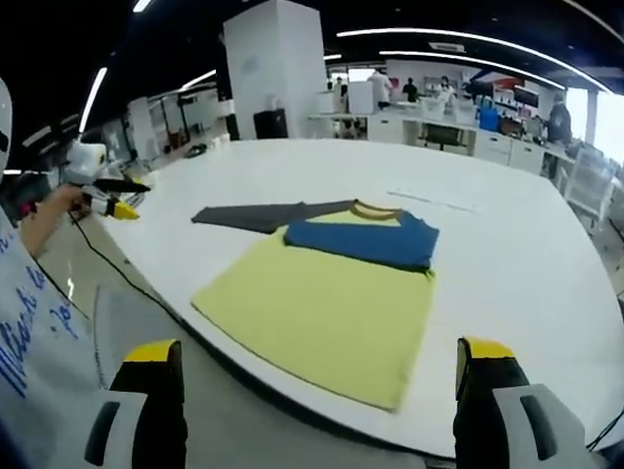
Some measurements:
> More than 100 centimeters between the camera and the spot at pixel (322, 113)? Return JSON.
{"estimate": true}
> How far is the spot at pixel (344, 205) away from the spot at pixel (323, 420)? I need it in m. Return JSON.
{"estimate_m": 0.490}
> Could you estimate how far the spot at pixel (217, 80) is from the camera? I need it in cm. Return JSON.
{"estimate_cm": 293.6}
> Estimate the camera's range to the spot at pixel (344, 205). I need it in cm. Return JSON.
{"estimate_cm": 60.1}
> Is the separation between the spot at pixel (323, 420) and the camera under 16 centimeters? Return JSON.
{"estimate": false}
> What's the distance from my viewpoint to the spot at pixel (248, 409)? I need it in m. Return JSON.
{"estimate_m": 0.233}
